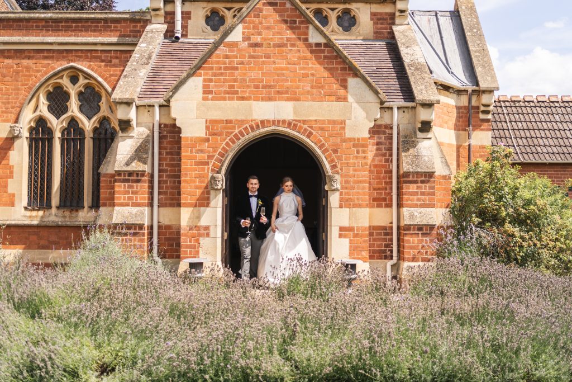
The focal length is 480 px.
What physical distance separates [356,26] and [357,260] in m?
5.71

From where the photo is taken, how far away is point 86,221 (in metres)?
11.0

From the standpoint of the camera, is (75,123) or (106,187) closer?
(106,187)

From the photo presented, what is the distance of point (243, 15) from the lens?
880 cm

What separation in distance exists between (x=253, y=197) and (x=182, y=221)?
142cm

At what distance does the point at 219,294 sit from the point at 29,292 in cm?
233

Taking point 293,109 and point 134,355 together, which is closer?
point 134,355

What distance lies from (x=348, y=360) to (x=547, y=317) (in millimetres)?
2443

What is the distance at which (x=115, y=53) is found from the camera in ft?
37.2

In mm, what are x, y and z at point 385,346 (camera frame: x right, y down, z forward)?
(960, 1504, 4672)

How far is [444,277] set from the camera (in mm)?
7297

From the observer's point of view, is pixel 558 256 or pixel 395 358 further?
pixel 558 256

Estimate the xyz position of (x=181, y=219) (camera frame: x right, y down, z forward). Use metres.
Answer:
(-1.88, 0.52, 8.73)

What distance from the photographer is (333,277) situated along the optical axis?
6.99 metres

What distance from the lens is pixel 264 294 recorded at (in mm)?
6527

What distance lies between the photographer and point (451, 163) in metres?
11.3

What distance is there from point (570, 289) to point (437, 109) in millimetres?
5242

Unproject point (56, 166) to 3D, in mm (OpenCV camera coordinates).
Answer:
(-5330, -570, 11188)

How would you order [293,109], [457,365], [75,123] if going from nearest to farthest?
[457,365], [293,109], [75,123]

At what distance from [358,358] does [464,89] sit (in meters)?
8.47

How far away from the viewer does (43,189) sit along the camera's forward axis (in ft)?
37.0

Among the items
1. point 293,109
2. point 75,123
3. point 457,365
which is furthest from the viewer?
point 75,123

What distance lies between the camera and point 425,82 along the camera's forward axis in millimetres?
9258
